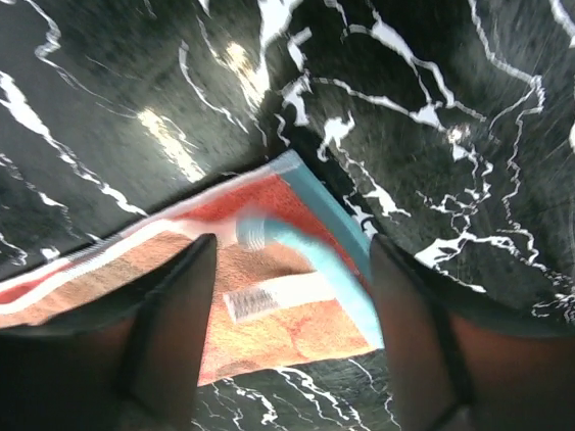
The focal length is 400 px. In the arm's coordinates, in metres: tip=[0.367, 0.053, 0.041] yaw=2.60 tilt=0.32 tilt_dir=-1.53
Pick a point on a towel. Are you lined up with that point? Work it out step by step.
Towel: at (287, 335)
Going straight down, the gripper lands at: (305, 197)
Error right in the image ≈ -0.009 m
Error up in the image ≈ -0.094 m
Image right, in the arm's axes = (cos(yaw), sin(yaw)) = (cos(2.60), sin(2.60)) = (-0.857, 0.516)
Image up, in the arm's axes = (-sin(yaw), cos(yaw)) = (-0.516, -0.857)
Move = error right · image right + error up · image up = -0.009 · (-0.857, 0.516) + (-0.094) · (-0.516, -0.857) = (0.056, 0.076) m
Goal = tip + move = (0.367, 0.053) + (0.056, 0.076) = (0.423, 0.129) m
Length of the move = √(0.056² + 0.076²) = 0.094 m
Lined up (within 0.02 m)? 0.094 ≥ 0.02, so no
